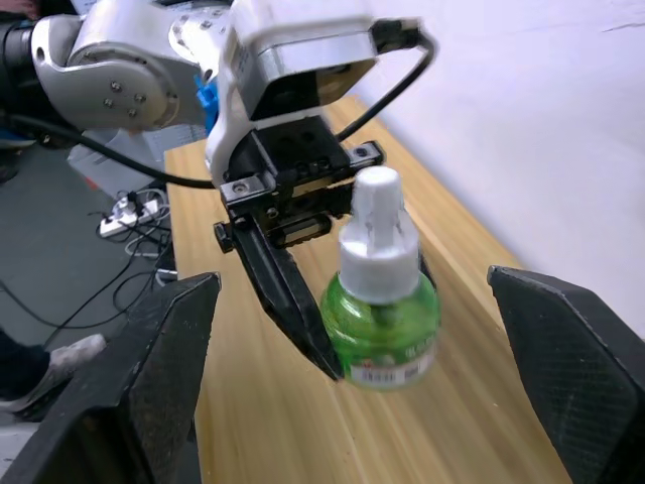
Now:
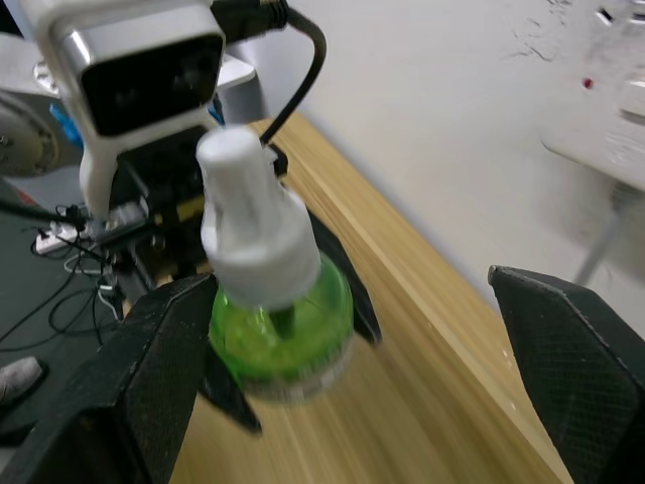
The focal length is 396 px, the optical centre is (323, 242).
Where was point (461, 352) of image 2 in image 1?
hidden
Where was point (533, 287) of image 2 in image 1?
on the gripper
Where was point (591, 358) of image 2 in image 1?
on the gripper
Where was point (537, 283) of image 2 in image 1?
on the gripper
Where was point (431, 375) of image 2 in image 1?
[503, 389]
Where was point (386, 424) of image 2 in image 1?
[452, 439]
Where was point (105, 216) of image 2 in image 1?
moved
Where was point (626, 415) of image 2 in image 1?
on the gripper
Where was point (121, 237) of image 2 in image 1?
moved
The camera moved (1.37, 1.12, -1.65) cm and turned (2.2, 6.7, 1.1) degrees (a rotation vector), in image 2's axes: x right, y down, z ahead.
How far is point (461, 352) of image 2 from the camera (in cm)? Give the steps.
Match in image 1: hidden, so can't triangulate
Estimated depth ≈ 32.8 cm
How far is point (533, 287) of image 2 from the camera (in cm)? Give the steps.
Match in image 1: it moves with the camera, so can't triangulate
Estimated depth ≈ 8.4 cm
